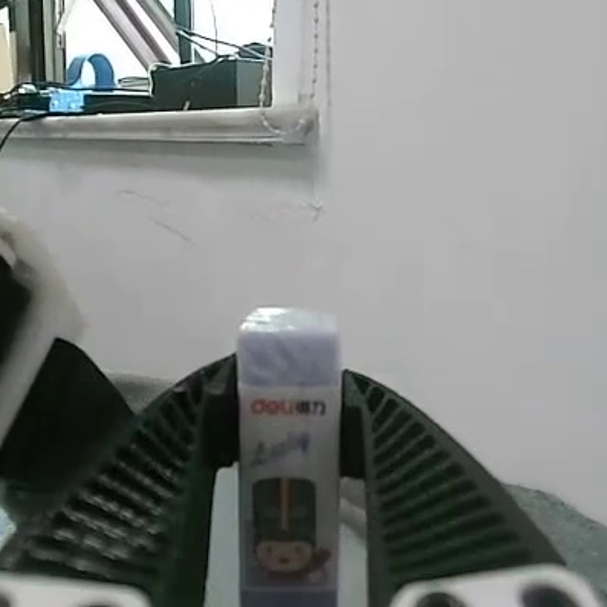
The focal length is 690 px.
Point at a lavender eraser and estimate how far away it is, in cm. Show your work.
Pixel: (288, 486)
Endpoints: (239, 457), (338, 457)
Apparent size = 338 - 239 = 99 px
Actual size ≈ 1.7 cm
Distance = focal length · actual size / apparent size = 690 · 1.7 / 99 = 11.8 cm
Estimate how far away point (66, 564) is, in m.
0.077
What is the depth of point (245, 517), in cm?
12.2
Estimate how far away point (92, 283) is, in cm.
92.7
